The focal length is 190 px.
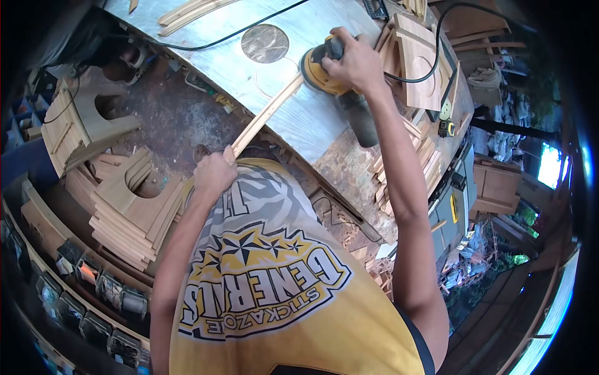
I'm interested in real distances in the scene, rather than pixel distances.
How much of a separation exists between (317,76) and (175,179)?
3.648 feet

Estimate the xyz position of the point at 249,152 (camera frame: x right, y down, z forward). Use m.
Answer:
(-0.145, -0.153, 0.637)

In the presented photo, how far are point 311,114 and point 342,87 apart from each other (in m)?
0.110

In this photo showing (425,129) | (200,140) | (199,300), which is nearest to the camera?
(199,300)

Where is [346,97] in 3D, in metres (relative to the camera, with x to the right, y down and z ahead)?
(0.118, -0.214, 0.362)

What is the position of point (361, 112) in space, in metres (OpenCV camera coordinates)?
(0.148, -0.180, 0.364)

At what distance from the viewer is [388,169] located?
0.305m

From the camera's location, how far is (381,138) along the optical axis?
0.287 meters

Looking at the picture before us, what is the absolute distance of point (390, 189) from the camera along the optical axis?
317mm

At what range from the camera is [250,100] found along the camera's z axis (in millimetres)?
387

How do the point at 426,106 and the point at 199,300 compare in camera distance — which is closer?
the point at 199,300

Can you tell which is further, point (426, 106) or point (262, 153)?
point (262, 153)

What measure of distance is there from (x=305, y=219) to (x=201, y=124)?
1056 millimetres

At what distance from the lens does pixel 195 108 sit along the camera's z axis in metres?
0.999

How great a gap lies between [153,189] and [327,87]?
1.302 metres

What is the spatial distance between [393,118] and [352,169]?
288 mm

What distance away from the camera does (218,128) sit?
1130 millimetres

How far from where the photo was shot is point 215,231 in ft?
0.934

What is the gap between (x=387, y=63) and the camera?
0.350 m

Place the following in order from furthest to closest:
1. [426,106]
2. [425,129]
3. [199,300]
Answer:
[425,129]
[426,106]
[199,300]

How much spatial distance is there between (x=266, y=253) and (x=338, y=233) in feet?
5.196

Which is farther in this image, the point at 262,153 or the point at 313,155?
the point at 262,153

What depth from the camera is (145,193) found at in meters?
1.049
